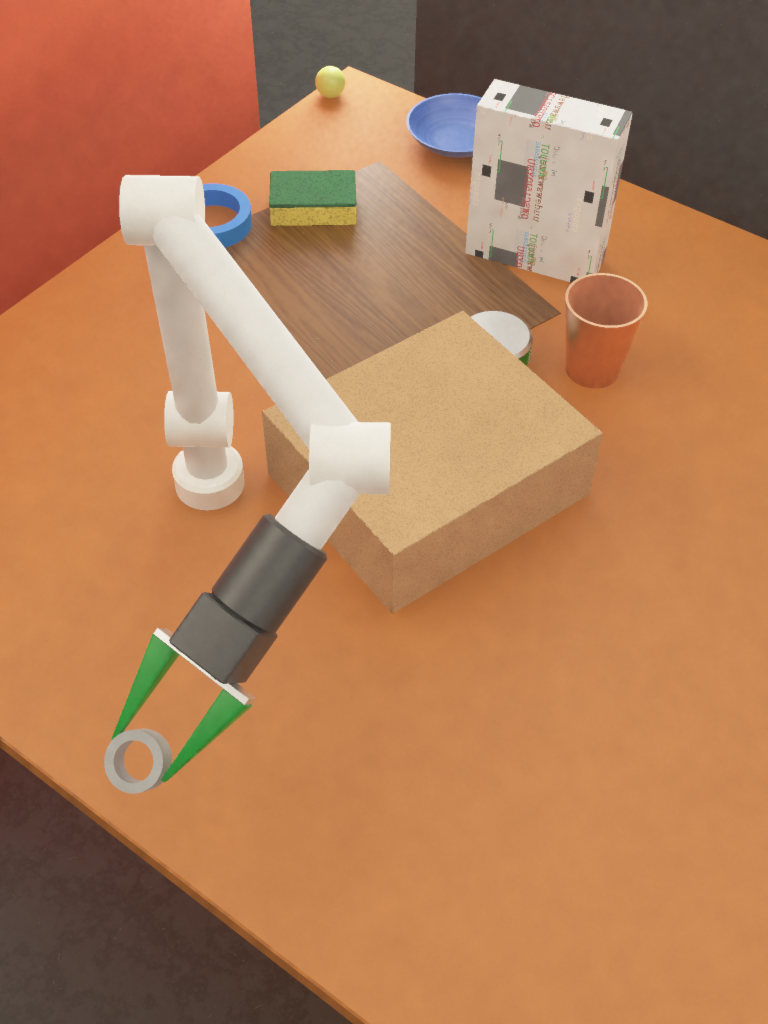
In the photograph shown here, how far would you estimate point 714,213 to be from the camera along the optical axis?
1.766 m

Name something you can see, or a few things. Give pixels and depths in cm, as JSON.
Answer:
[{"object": "box", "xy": [544, 180], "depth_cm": 136.4}]

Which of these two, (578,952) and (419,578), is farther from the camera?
(419,578)

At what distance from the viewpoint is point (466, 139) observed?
5.377 feet

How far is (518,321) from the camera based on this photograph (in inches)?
53.56

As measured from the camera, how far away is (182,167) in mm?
1869

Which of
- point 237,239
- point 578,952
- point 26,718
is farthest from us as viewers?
point 237,239

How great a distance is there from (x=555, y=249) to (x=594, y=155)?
5.56 inches

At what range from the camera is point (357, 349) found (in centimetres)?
138.0

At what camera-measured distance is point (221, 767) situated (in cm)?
104.9

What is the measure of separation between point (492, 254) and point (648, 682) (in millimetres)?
611

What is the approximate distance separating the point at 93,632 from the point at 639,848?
536 mm

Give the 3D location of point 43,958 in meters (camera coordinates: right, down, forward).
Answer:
(-0.516, 0.677, 1.809)

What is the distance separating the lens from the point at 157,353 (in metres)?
1.375

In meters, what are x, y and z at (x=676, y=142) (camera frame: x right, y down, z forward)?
(0.424, -0.535, 1.728)

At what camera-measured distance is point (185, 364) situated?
1.081m

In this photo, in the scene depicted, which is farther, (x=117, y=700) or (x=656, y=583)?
(x=656, y=583)

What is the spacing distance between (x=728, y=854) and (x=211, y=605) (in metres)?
0.486
